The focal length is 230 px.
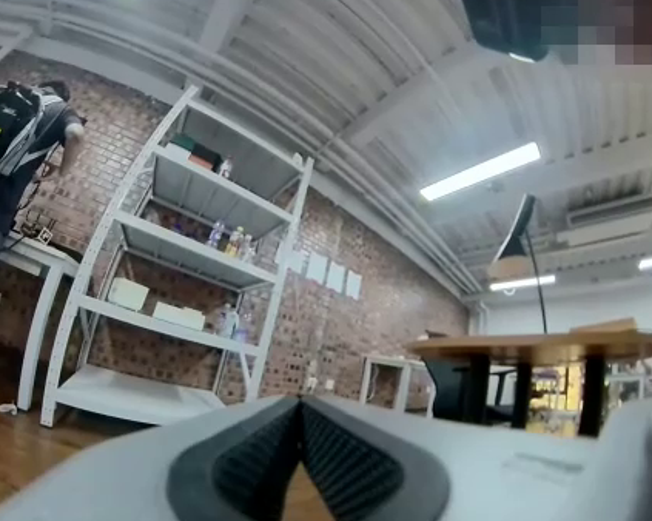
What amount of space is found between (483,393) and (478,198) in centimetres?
298.7

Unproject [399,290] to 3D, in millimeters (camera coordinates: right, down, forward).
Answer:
(999, 393, 3100)

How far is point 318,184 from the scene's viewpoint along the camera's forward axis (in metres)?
2.478

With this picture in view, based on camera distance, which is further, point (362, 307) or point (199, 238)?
point (362, 307)

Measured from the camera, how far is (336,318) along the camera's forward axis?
7.471ft

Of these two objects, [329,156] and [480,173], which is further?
[329,156]

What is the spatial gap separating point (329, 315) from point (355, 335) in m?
0.429

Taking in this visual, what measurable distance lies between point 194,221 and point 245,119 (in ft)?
4.334

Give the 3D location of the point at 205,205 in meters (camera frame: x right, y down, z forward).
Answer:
(-0.784, -0.380, 1.396)

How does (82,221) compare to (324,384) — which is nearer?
(82,221)

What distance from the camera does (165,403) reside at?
85.3 cm

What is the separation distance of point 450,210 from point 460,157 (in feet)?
2.877

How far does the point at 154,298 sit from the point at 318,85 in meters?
2.274

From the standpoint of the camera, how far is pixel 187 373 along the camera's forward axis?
126.6 centimetres

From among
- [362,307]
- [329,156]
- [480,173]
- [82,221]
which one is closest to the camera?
[82,221]

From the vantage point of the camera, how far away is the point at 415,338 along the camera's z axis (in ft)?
10.480

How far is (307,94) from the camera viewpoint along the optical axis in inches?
79.81

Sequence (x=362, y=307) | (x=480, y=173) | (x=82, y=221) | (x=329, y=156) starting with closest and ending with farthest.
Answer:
(x=82, y=221)
(x=480, y=173)
(x=329, y=156)
(x=362, y=307)

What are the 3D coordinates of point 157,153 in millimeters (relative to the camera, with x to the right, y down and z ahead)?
(-808, -560, 924)

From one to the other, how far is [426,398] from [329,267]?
8.304 feet

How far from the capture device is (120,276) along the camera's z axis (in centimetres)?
112.7

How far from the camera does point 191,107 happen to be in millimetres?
1093

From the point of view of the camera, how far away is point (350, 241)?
8.605 feet
